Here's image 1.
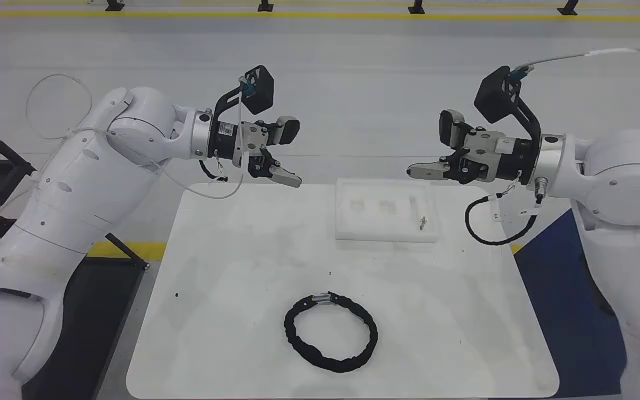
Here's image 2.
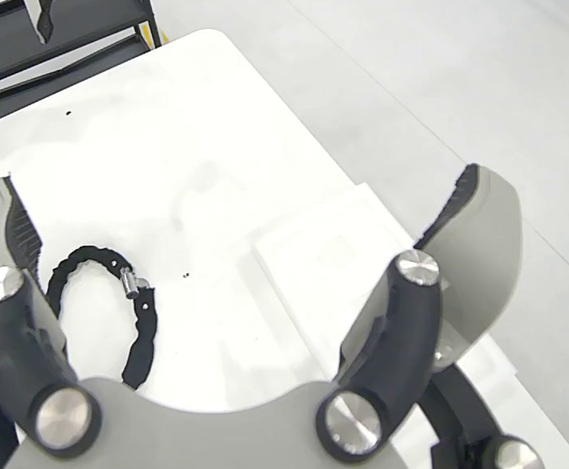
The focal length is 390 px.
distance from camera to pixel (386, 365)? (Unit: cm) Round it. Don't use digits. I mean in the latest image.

Eight centimetres.

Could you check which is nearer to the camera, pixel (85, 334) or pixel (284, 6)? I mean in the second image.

Pixel (85, 334).

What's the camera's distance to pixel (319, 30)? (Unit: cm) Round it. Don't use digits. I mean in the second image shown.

One hundred fifty-four centimetres.

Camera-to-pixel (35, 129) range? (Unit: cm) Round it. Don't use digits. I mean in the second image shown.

Sixty-four centimetres.

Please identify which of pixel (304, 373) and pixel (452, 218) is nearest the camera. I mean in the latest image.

Pixel (452, 218).

